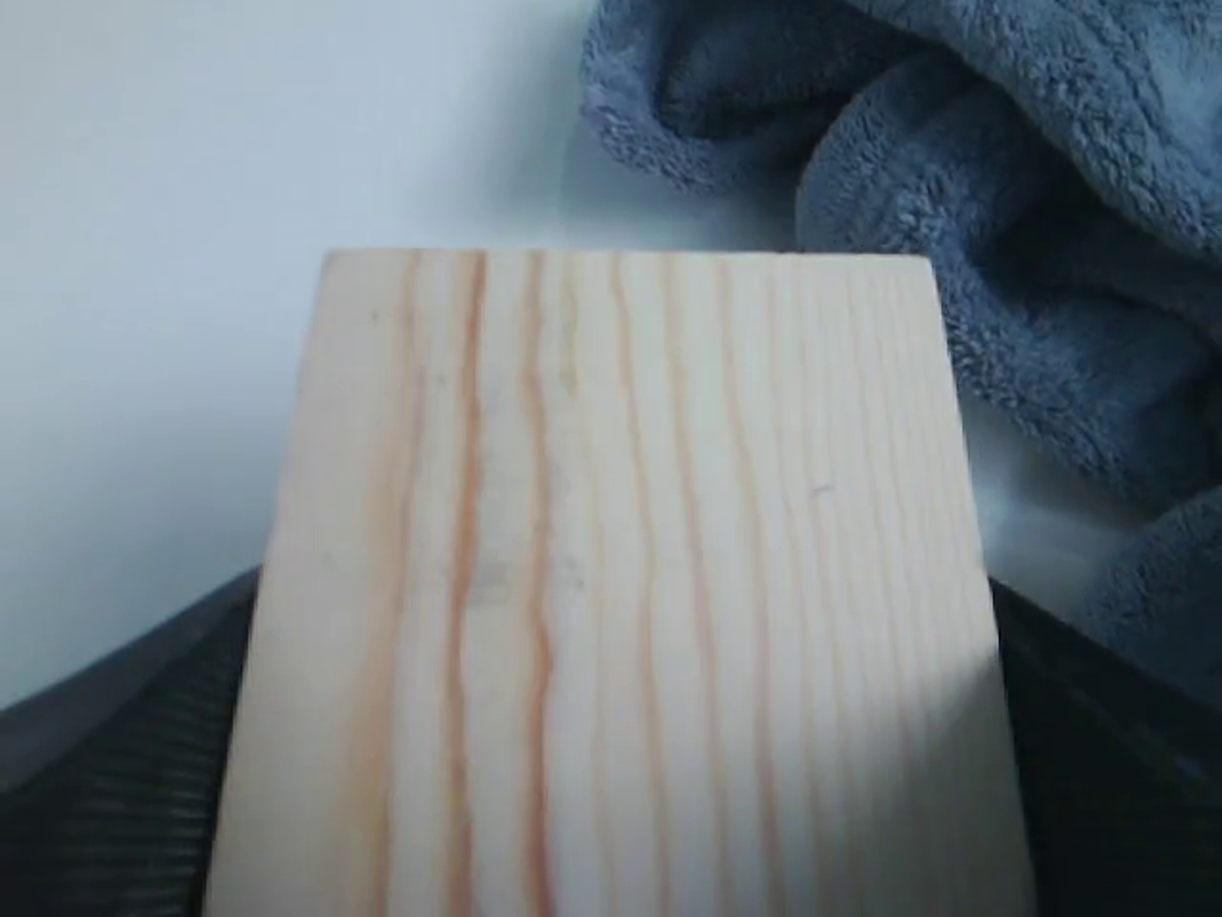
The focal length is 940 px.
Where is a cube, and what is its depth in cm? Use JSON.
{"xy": [611, 574], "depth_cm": 9.1}
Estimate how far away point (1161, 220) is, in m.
0.156
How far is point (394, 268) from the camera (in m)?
0.103
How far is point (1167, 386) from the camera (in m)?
0.180
